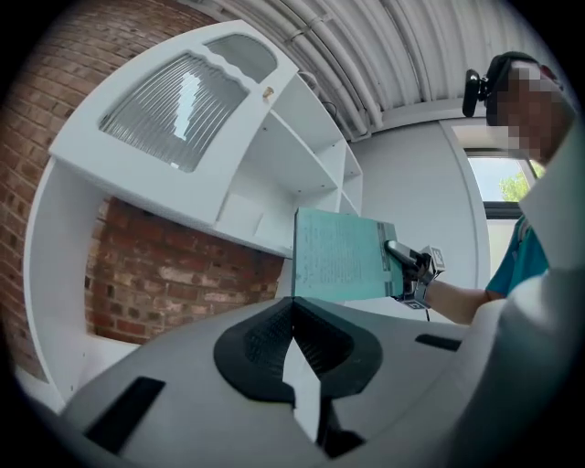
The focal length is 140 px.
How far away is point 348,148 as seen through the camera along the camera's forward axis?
0.654 metres

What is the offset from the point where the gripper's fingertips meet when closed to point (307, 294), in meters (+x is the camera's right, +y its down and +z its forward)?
(0.017, 0.046, 0.096)

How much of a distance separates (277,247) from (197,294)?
0.398 m

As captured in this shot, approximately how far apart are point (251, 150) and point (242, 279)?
523 millimetres

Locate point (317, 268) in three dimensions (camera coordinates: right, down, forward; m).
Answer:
(0.043, 0.061, 0.224)

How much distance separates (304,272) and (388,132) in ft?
5.831

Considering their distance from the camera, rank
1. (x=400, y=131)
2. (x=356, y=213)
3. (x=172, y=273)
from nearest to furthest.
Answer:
(x=172, y=273), (x=356, y=213), (x=400, y=131)

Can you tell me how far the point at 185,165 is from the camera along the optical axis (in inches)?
6.46

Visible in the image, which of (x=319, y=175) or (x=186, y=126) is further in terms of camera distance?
(x=319, y=175)

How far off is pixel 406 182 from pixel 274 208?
109.4 centimetres

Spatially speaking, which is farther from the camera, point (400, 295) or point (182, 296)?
point (182, 296)

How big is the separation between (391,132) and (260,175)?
5.100 feet

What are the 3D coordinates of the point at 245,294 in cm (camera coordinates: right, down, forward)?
(-21.2, 28.7, 58.2)

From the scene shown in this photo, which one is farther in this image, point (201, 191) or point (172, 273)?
point (172, 273)

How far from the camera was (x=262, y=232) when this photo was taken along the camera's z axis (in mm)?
564

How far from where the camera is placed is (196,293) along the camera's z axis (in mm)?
432

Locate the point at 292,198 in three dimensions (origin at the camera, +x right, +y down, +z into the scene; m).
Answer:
(0.005, -0.169, 0.687)

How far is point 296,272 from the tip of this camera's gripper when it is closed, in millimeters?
106

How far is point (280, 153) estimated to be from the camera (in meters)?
0.431

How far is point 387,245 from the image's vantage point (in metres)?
0.266

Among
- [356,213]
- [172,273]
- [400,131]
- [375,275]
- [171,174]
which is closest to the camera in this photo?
[171,174]

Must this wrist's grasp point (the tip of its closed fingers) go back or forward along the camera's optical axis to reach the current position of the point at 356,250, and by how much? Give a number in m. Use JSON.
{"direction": "forward", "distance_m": 0.142}

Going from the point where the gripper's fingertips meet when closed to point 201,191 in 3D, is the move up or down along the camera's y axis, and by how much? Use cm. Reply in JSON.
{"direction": "up", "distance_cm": 11.4}

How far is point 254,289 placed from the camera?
2.022 ft

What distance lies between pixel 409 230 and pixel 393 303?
20.31 inches

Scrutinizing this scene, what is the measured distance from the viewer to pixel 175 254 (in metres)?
0.385

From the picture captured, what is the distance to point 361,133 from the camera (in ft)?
3.516
